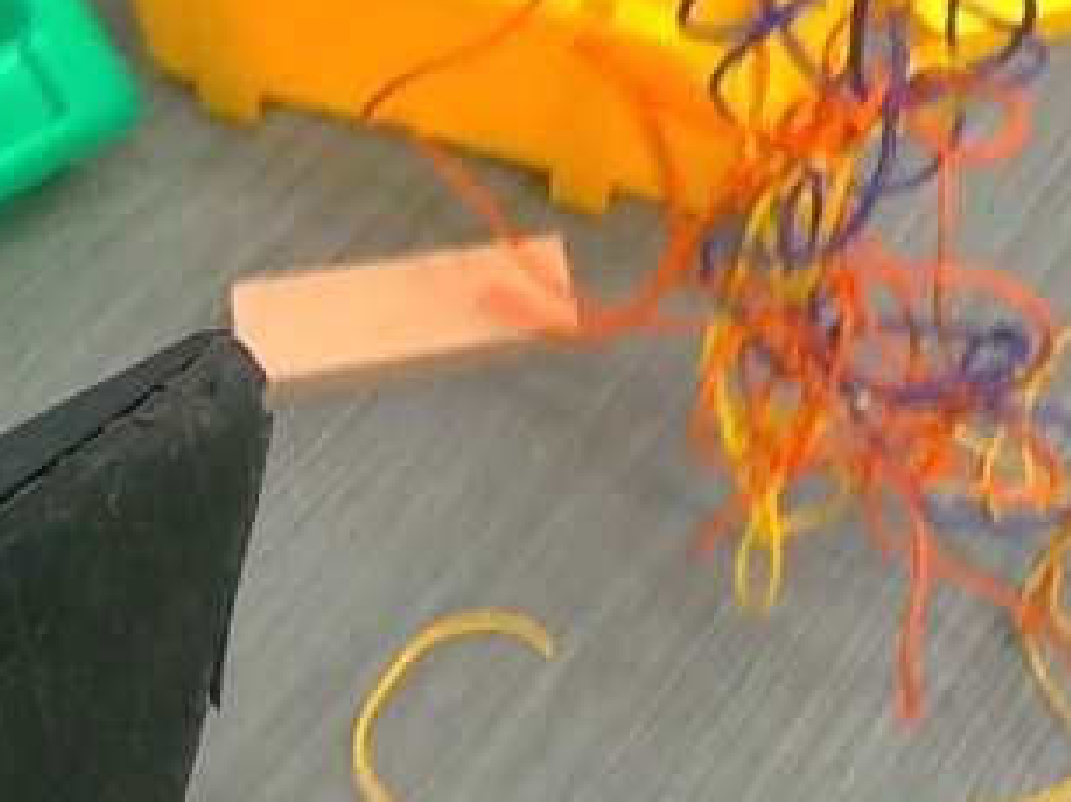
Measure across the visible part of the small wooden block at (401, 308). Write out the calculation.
Real size ≈ 2.8 cm
Endpoints: (395, 260), (412, 378)
Apparent size = √((412 − 395)² + (378 − 260)²) = 119 px
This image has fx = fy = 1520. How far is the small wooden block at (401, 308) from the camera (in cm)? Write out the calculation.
Depth = focal length × real size / apparent size = 1520 × 2.8 / 119 = 35.8 cm
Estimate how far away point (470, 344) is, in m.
0.340
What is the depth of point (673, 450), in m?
0.345
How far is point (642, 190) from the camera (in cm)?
37.6
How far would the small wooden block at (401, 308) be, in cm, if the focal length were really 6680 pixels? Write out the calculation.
Depth = focal length × real size / apparent size = 6680 × 2.8 / 119 = 157.2 cm
